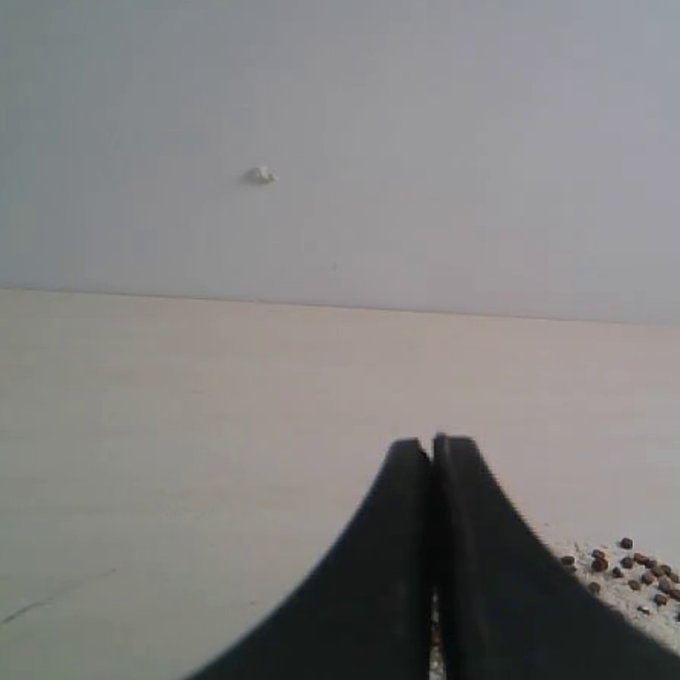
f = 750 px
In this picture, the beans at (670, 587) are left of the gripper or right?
right
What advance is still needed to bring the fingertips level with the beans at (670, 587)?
11.0 inches
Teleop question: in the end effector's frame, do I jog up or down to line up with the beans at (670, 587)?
down
